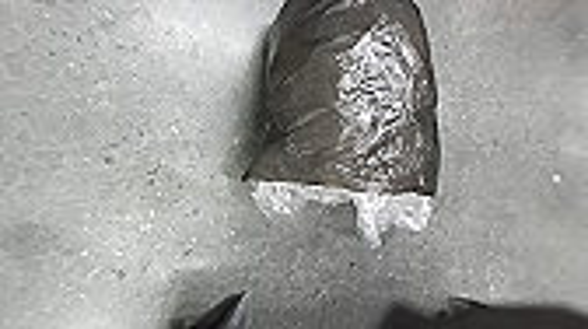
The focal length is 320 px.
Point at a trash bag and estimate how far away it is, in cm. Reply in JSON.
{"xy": [348, 117], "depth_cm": 39.3}
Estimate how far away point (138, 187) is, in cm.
50.1
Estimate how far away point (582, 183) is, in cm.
96.1
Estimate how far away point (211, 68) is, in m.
0.541
